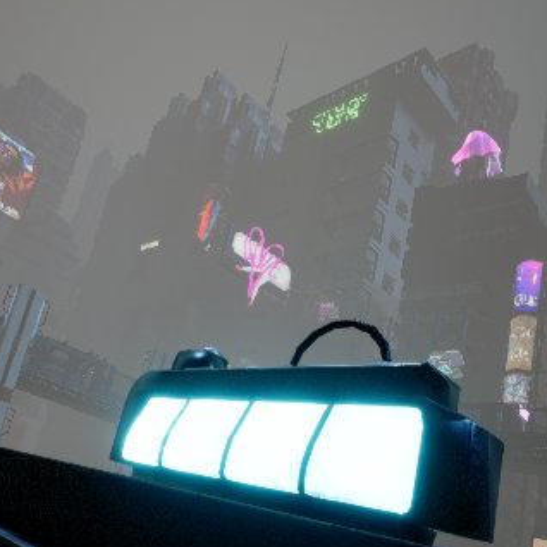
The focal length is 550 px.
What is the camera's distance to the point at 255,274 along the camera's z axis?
7986cm

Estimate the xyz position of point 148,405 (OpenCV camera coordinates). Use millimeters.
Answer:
(-467, 495, 1972)

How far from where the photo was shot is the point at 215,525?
1530mm

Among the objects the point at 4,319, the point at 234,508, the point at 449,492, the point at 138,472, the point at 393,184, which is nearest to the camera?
the point at 449,492

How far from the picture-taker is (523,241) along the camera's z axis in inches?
2463

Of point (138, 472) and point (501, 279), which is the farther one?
point (501, 279)

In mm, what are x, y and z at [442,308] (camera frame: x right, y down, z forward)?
(17536, 4402, 64086)

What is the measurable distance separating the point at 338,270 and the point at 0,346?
172 feet

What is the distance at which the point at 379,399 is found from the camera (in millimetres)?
1430

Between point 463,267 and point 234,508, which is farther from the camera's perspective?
point 463,267

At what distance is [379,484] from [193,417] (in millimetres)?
722

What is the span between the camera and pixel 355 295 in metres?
77.8

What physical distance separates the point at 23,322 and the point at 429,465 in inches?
1703

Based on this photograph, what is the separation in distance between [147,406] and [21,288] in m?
42.8

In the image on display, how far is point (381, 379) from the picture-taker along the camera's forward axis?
1.46m

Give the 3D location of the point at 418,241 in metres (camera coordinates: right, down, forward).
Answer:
(15.94, -2.95, 69.45)

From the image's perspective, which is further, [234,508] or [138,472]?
[138,472]

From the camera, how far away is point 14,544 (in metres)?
1.87

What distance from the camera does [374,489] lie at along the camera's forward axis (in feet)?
4.10

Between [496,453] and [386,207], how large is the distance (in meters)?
84.5

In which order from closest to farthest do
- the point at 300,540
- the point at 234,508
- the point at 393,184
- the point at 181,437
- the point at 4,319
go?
the point at 300,540 → the point at 234,508 → the point at 181,437 → the point at 4,319 → the point at 393,184

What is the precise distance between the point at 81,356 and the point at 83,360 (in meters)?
0.38

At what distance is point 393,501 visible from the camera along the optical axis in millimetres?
1217
